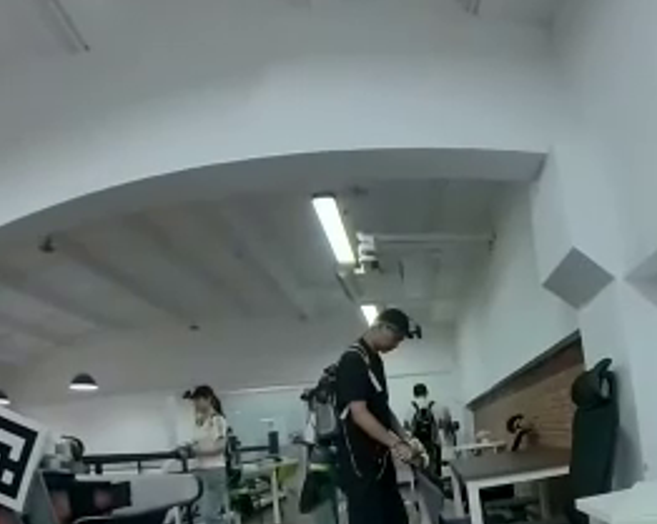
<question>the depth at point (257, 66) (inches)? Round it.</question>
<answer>About 81 in</answer>
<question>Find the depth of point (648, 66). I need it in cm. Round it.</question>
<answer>About 97 cm</answer>
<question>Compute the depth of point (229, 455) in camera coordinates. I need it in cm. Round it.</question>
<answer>About 334 cm</answer>
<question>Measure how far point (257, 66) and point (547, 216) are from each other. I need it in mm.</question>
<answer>About 1611 mm</answer>
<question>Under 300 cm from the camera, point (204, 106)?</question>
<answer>Yes</answer>
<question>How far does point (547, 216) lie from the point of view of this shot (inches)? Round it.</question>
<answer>About 60 in</answer>
